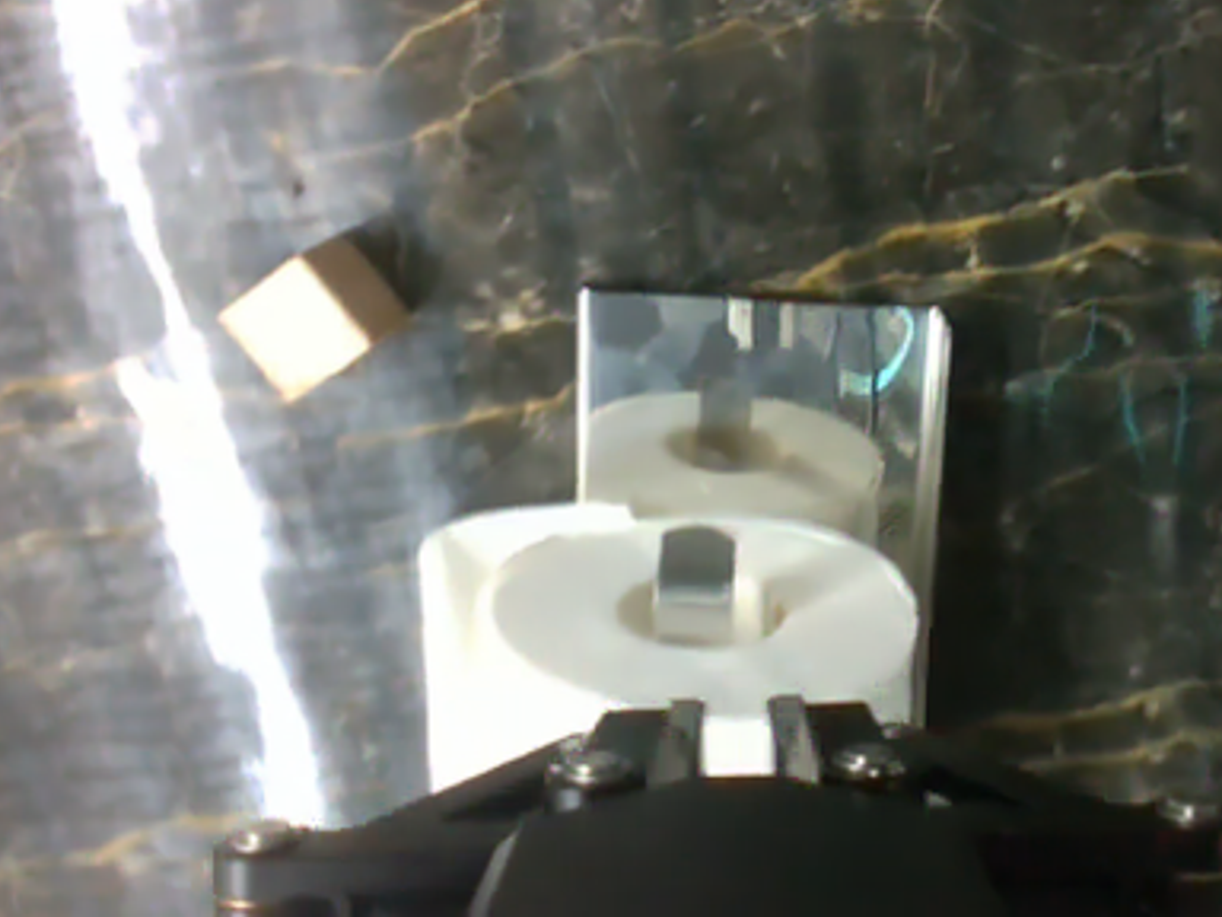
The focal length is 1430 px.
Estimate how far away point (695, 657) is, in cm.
32.9
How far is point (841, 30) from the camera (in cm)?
36.7
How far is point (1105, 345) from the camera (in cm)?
38.3
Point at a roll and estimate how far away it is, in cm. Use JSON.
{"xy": [806, 476], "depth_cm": 39.5}
